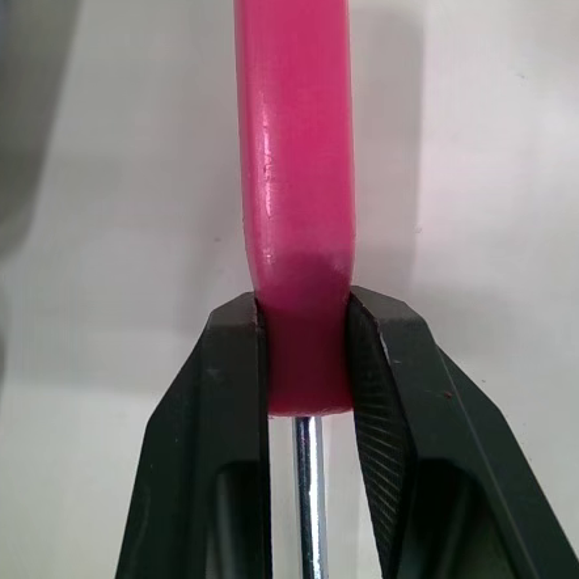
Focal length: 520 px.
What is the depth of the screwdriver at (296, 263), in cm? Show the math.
True size: about 1.8 cm
Endpoints: (249, 265), (353, 261)
Size in the image = sqrt((353 - 249)^2 + (265 - 261)^2) = 104 px
Depth = focal length * true size / size in the image = 520 * 1.8 / 104 = 9.0 cm
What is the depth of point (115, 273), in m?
0.115
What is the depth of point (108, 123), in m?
0.116
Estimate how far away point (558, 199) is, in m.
0.112
